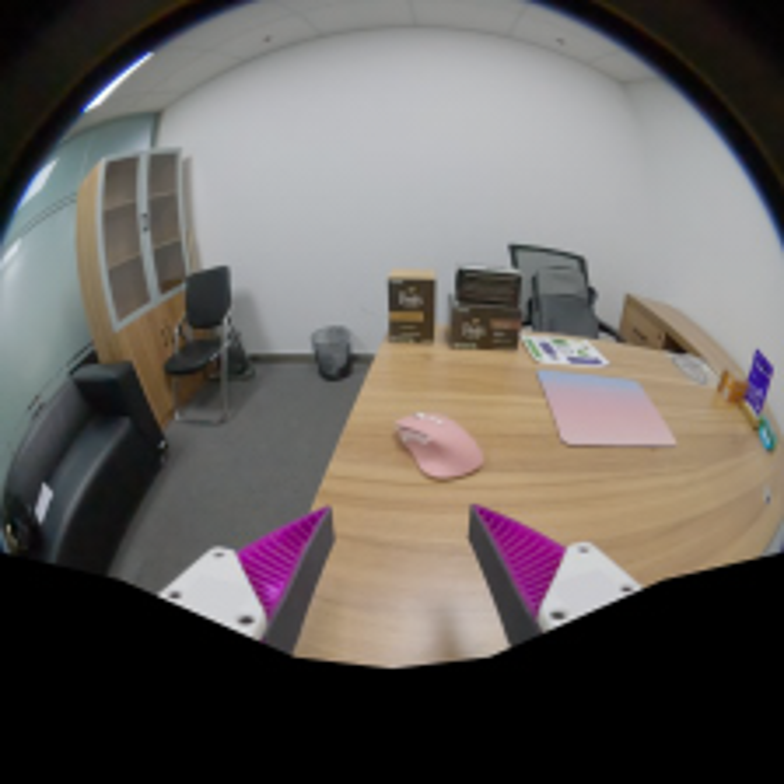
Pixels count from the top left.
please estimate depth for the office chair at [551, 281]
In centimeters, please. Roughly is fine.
around 118 centimeters

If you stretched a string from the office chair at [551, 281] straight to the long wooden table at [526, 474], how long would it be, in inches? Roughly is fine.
around 45 inches

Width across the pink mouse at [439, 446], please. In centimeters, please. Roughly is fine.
around 9 centimeters

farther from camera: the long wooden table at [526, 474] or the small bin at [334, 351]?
the small bin

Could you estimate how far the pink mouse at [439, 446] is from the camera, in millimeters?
around 379 millimeters

